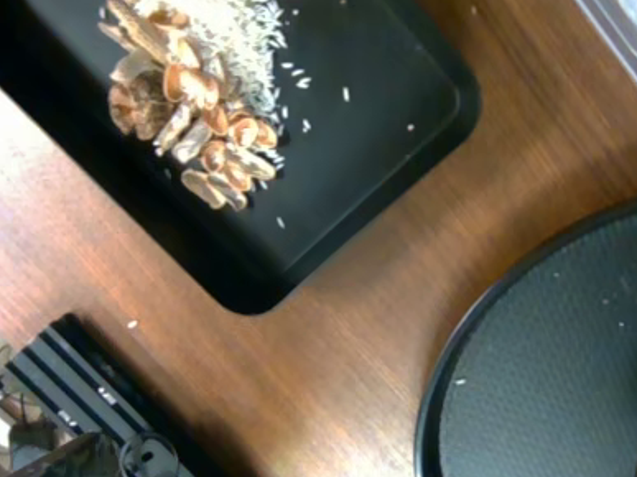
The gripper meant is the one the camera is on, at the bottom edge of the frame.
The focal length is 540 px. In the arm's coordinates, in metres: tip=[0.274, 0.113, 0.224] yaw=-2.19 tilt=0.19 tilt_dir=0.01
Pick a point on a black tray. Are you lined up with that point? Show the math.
Black tray: pixel (13, 13)
Where the gripper would land: (426, 207)
Gap right in the picture ≈ -0.243 m
Gap up in the picture ≈ 0.108 m
Picture right, in the arm's axes = (cos(yaw), sin(yaw)) = (cos(-2.19), sin(-2.19)) = (-0.580, -0.814)
Picture up, in the arm's axes = (-sin(yaw), cos(yaw)) = (0.814, -0.580)
Move = gap right × picture right + gap up × picture up = -0.243 × (-0.580, -0.814) + 0.108 × (0.814, -0.580) = (0.229, 0.135) m
Goal = tip + move = (0.274, 0.113) + (0.229, 0.135) = (0.503, 0.248) m
Length of the move = √(0.229² + 0.135²) = 0.266 m
Lined up (within 0.02 m)? 0.266 ≥ 0.02, so no
